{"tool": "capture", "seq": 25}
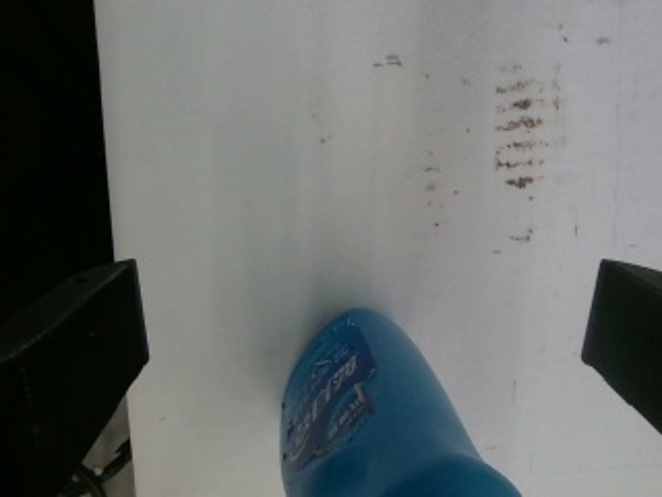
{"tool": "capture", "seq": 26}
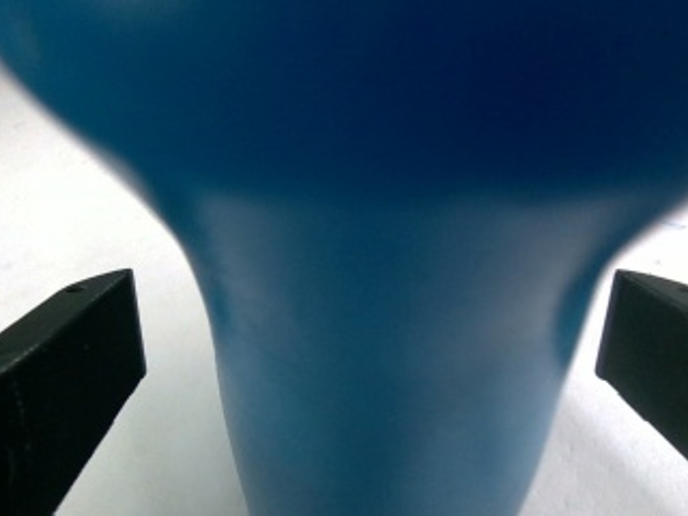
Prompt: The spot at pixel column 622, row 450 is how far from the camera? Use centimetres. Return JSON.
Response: {"result_cm": 14.4}

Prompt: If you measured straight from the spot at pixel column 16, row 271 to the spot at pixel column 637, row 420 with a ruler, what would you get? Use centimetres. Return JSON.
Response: {"result_cm": 25.3}

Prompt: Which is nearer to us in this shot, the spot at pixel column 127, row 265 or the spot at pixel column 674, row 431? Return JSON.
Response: {"result": "spot at pixel column 674, row 431"}

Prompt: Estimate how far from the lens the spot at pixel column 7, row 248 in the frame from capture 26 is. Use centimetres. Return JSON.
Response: {"result_cm": 21.7}

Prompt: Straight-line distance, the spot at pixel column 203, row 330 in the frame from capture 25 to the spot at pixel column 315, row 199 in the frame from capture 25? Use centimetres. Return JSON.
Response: {"result_cm": 10.0}

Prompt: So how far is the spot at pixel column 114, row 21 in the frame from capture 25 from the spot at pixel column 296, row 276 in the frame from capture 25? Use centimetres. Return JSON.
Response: {"result_cm": 17.1}

